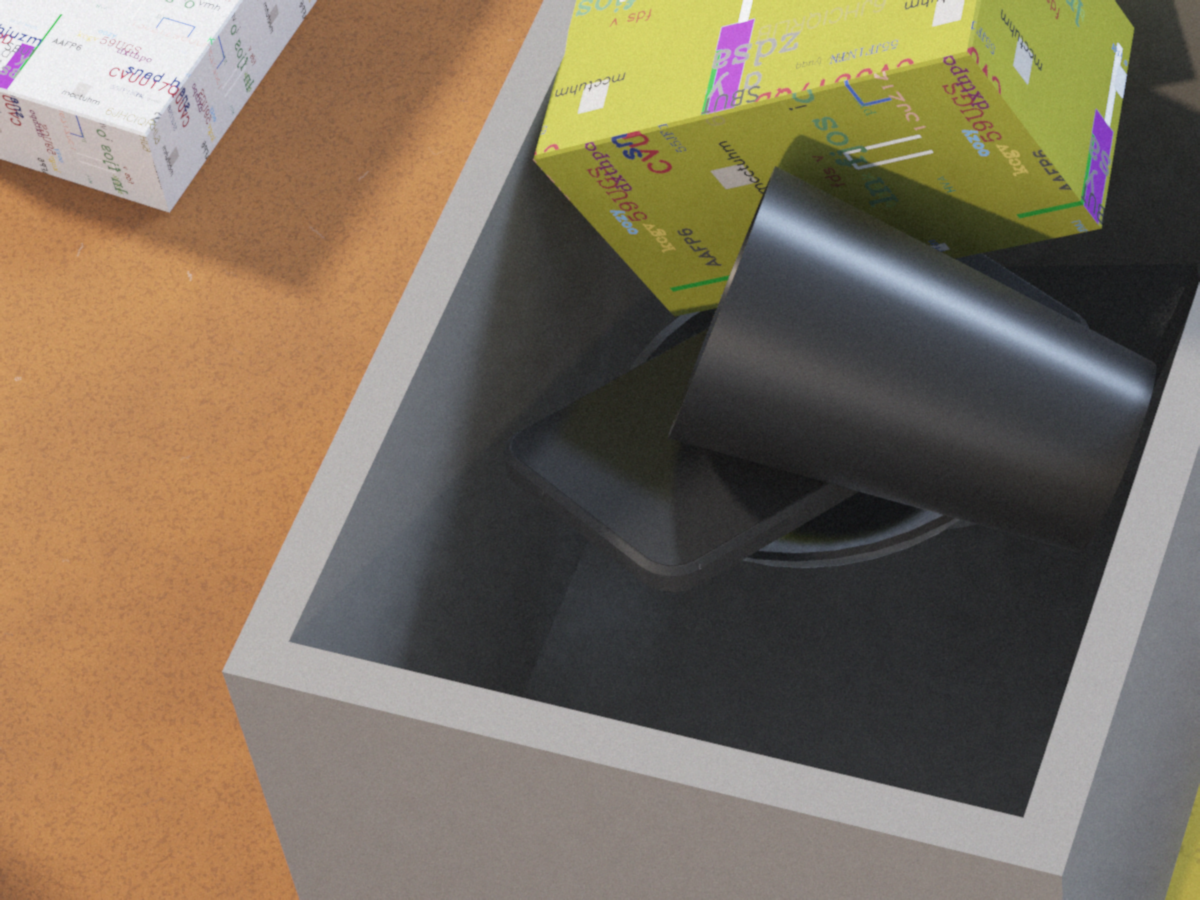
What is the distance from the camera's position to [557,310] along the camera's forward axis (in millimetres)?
1021

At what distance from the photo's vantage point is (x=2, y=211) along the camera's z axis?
1.20 m

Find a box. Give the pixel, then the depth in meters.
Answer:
(835, 115), 0.924 meters

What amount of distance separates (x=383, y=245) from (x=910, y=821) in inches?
15.59

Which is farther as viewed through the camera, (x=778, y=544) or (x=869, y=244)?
(x=778, y=544)

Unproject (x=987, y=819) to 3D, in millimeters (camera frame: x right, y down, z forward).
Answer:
(85, 81, 829)

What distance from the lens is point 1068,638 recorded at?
1.05m

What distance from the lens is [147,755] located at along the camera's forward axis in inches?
42.08

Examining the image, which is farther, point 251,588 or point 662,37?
point 251,588

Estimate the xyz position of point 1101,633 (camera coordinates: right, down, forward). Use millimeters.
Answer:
(113, 41, 855)

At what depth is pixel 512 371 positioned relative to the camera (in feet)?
3.26

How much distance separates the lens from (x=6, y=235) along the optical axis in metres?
1.19

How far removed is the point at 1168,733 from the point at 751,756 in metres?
0.14

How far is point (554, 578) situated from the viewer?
106.9 cm

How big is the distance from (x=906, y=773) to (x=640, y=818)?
0.614 feet

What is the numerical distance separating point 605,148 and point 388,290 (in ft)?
0.72

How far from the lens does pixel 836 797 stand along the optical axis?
83.7cm

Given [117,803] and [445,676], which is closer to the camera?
[445,676]
